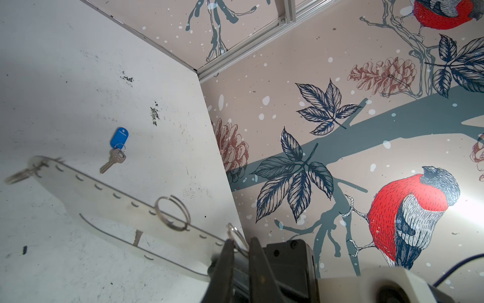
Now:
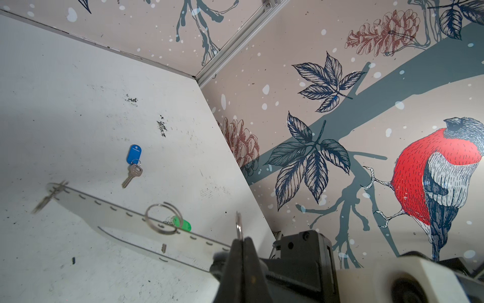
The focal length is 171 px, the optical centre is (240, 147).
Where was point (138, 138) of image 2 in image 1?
[127, 121]
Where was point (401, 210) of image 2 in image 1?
[372, 243]
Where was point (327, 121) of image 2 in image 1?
[318, 145]
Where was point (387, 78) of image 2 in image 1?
[379, 117]
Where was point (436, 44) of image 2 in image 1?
[427, 96]
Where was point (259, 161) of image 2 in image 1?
[245, 169]
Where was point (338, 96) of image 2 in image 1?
[333, 123]
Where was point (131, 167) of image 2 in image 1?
[114, 152]
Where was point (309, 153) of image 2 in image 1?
[297, 172]
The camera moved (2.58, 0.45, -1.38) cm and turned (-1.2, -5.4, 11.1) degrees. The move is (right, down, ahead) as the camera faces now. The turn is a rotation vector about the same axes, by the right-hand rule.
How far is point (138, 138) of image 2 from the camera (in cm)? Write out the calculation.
Same point in image 1: (127, 121)
Lens distortion: small
Corrected for the turn = (127, 121) rotated by (1.2, 5.4, -11.1) degrees = (146, 138)
Shift in x = 146 − 138 = 8 px, too small to triangulate
Depth by eye ≈ 39.4 cm
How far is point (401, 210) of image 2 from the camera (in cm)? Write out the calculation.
Same point in image 1: (372, 243)
Lens distortion: small, but non-square pixels can throw off triangulation
Depth by eye ≈ 52.6 cm
